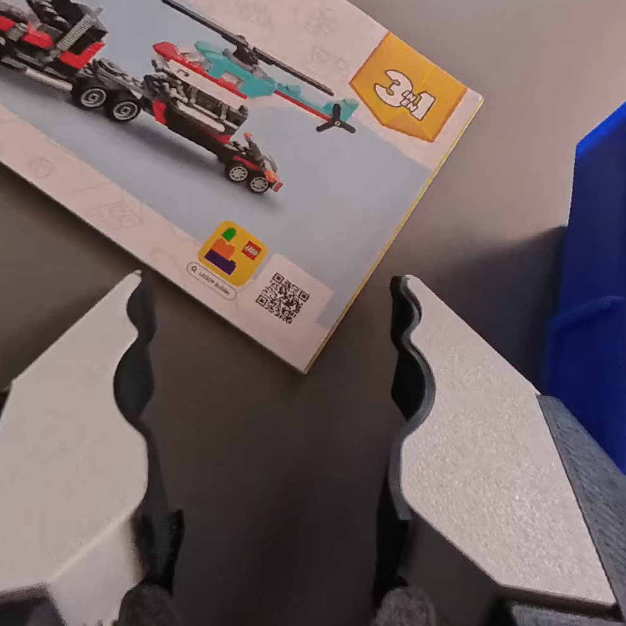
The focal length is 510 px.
Query: Is distance camera to the blue bin located at (624, 312) smaller than 60 mm?
Result: no
Query: the spot at pixel (523, 49) or the spot at pixel (556, 619) nearer to camera
Result: the spot at pixel (556, 619)
Query: How far is the blue bin located at (624, 312) from the spot at pixel (289, 72)?
Result: 129 mm
Query: The spot at pixel (289, 72): less than 70 mm from camera?
Result: no
